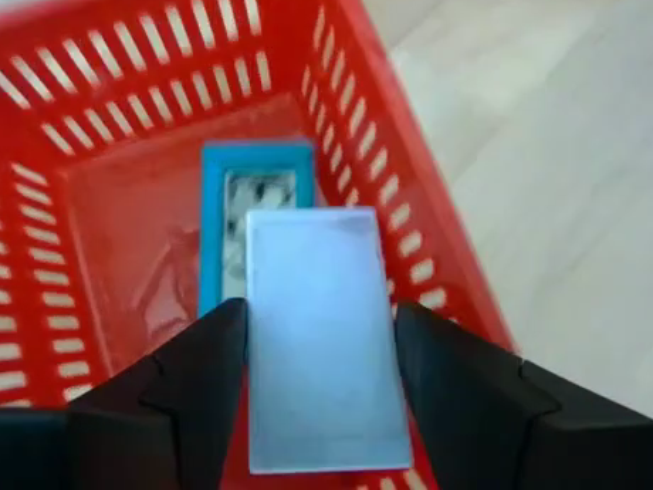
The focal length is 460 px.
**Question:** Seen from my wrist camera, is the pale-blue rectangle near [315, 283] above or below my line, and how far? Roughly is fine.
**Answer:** Shift 10 mm up to line up.

